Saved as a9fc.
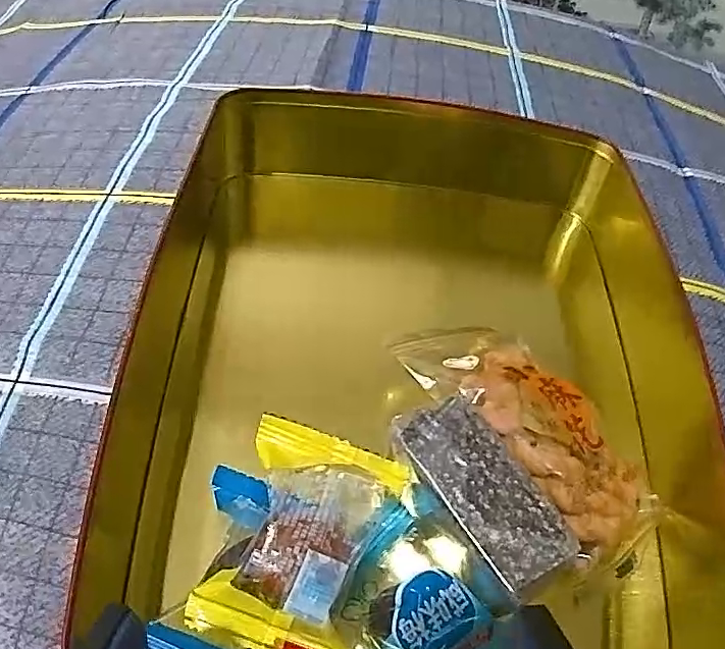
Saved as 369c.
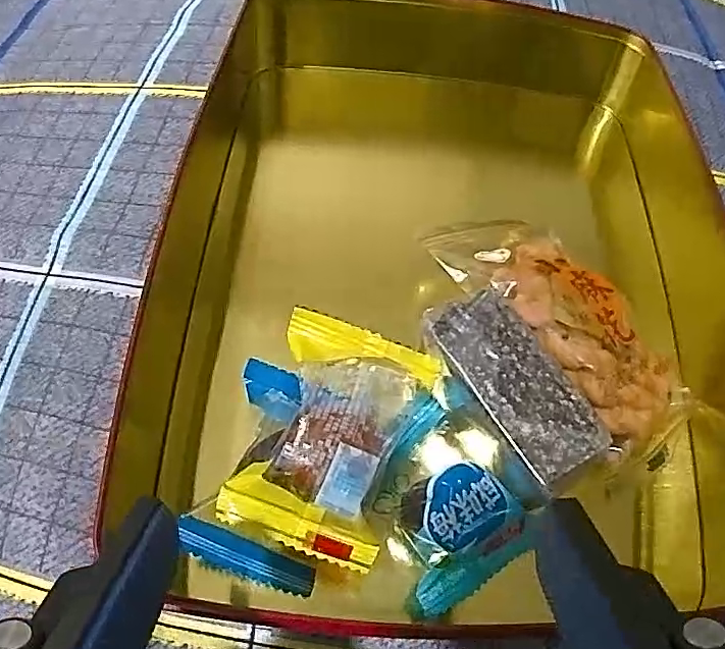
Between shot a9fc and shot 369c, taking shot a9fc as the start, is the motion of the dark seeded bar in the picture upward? yes
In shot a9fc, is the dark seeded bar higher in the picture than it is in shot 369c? no
